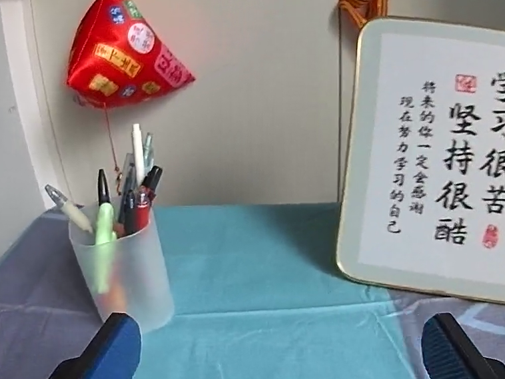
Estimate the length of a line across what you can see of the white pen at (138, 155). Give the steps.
True size ≈ 4.5 cm
Opposite edges: (136, 122), (141, 181)
Size in the image = √((141 − 136)² + (181 − 122)²) = 59 px
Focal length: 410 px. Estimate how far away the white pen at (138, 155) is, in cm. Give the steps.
Distance from the camera = focal length × true size ÷ size in the image = 410 × 4.5 ÷ 59 = 31.3 cm
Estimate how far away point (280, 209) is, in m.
0.49
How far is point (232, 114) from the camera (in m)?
0.65
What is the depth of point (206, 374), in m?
0.28
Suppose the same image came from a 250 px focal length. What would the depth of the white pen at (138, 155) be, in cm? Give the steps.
Distance from the camera = focal length × true size ÷ size in the image = 250 × 4.5 ÷ 59 = 19.1 cm
